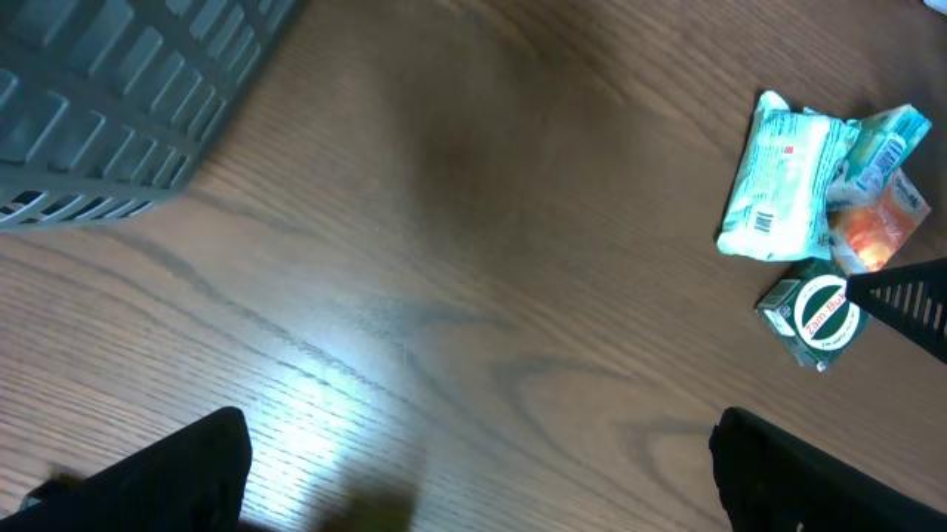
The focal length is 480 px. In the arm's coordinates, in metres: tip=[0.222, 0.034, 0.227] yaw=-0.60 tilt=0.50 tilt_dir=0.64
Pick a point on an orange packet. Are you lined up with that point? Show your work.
Orange packet: pixel (873, 228)
Where the gripper would land: (414, 319)
Gap right in the image ≈ 0.333 m
Gap up in the image ≈ 0.068 m
Image right, in the arm's axes = (cos(yaw), sin(yaw)) = (cos(-0.60), sin(-0.60)) = (0.825, -0.565)
Image up, in the arm's axes = (-sin(yaw), cos(yaw)) = (0.565, 0.825)
Move = gap right · image right + gap up · image up = 0.333 · (0.825, -0.565) + 0.068 · (0.565, 0.825) = (0.313, -0.132) m
New position = tip + move = (0.222, 0.034) + (0.313, -0.132) = (0.535, -0.098) m
Length of the move = √(0.313² + (-0.132)²) = 0.340 m
Lined up (within 0.02 m)? 0.340 ≥ 0.02, so no
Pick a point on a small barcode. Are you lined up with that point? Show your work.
Small barcode: pixel (885, 161)
Where the gripper would land: (414, 319)
Gap right in the image ≈ 0.320 m
Gap up in the image ≈ 0.112 m
Image right, in the arm's axes = (cos(yaw), sin(yaw)) = (cos(-0.60), sin(-0.60)) = (0.825, -0.565)
Image up, in the arm's axes = (-sin(yaw), cos(yaw)) = (0.565, 0.825)
Move = gap right · image right + gap up · image up = 0.320 · (0.825, -0.565) + 0.112 · (0.565, 0.825) = (0.327, -0.088) m
New position = tip + move = (0.222, 0.034) + (0.327, -0.088) = (0.549, -0.054) m
Length of the move = √(0.327² + (-0.088)²) = 0.339 m
Lined up (within 0.02 m)? 0.339 ≥ 0.02, so no
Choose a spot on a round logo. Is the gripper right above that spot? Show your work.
Round logo: pixel (826, 316)
Where the gripper would land: (414, 319)
Gap right in the image ≈ 0.302 m
Gap up in the image ≈ 0.002 m
Image right, in the arm's axes = (cos(yaw), sin(yaw)) = (cos(-0.60), sin(-0.60)) = (0.825, -0.565)
Image up, in the arm's axes = (-sin(yaw), cos(yaw)) = (0.565, 0.825)
Move = gap right · image right + gap up · image up = 0.302 · (0.825, -0.565) + 0.002 · (0.565, 0.825) = (0.250, -0.169) m
New position = tip + move = (0.222, 0.034) + (0.250, -0.169) = (0.472, -0.135) m
Length of the move = √(0.250² + (-0.169)²) = 0.302 m
Lined up (within 0.02 m)? 0.302 ≥ 0.02, so no
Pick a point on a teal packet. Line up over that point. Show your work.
Teal packet: pixel (892, 133)
Where the gripper would land: (414, 319)
Gap right in the image ≈ 0.324 m
Gap up in the image ≈ 0.132 m
Image right, in the arm's axes = (cos(yaw), sin(yaw)) = (cos(-0.60), sin(-0.60)) = (0.825, -0.565)
Image up, in the arm's axes = (-sin(yaw), cos(yaw)) = (0.565, 0.825)
Move = gap right · image right + gap up · image up = 0.324 · (0.825, -0.565) + 0.132 · (0.565, 0.825) = (0.342, -0.074) m
New position = tip + move = (0.222, 0.034) + (0.342, -0.074) = (0.564, -0.040) m
Length of the move = √(0.342² + (-0.074)²) = 0.350 m
Lined up to begin with (within 0.02 m)? 0.350 ≥ 0.02, so no
